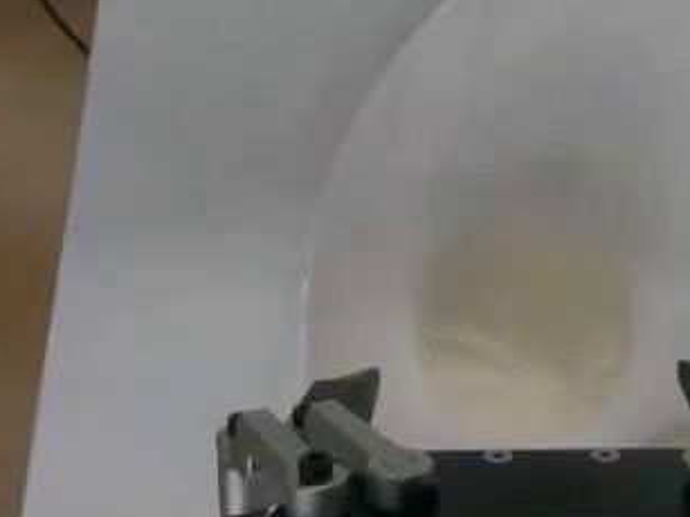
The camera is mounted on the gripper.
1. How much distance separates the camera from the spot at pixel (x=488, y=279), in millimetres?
270 millimetres
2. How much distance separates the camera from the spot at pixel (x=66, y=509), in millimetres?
302 millimetres
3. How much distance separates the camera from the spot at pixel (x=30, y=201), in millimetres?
1022 millimetres
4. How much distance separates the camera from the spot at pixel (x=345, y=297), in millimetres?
272 millimetres
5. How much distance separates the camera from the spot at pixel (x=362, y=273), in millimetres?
270 millimetres
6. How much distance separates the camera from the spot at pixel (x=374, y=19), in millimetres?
260 millimetres
